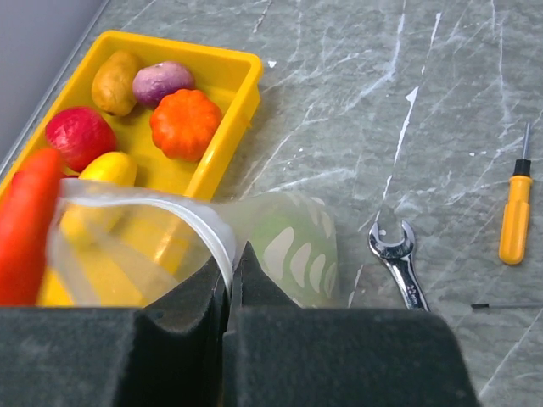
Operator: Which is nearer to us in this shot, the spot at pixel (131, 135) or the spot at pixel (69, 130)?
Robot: the spot at pixel (69, 130)
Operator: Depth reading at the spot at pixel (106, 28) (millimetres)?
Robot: 577mm
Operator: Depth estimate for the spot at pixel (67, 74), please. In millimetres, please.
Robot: 590mm
